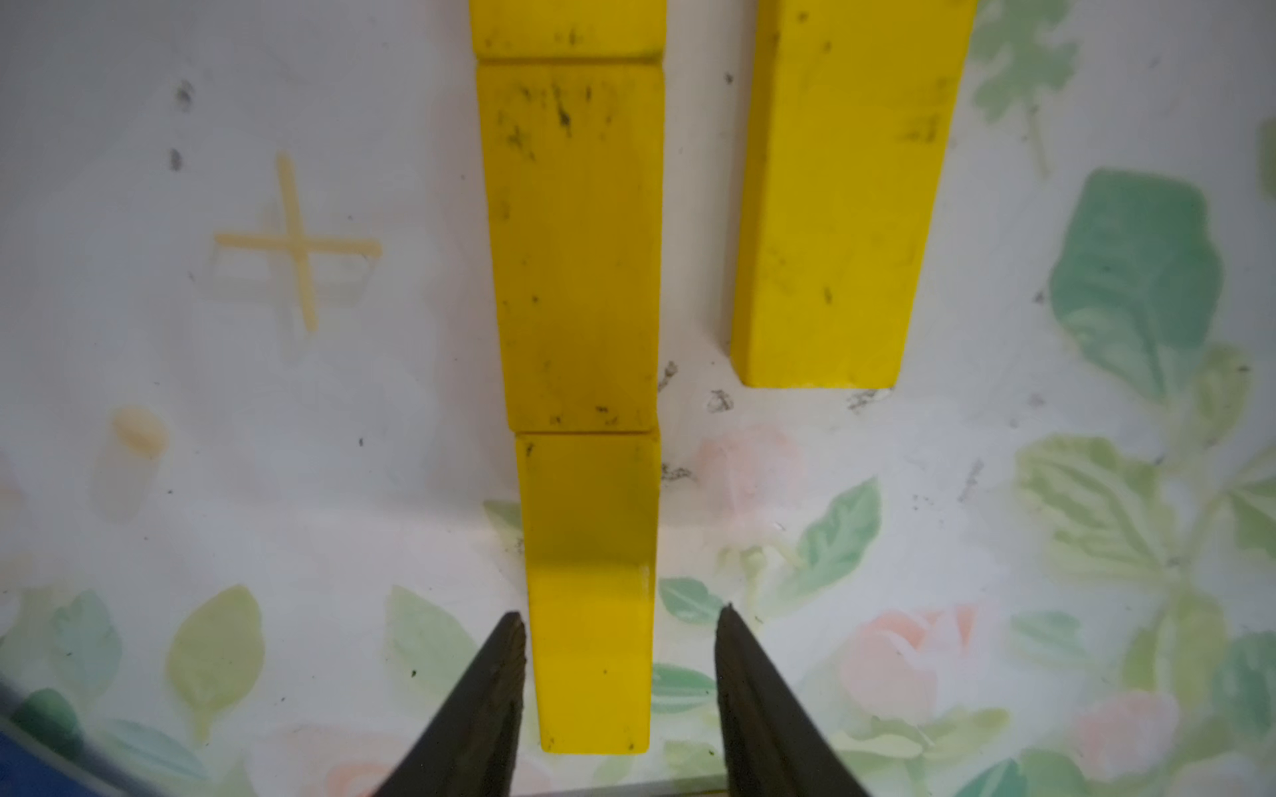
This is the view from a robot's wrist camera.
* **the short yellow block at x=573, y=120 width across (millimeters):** 29
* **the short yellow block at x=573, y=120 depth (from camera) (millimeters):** 71
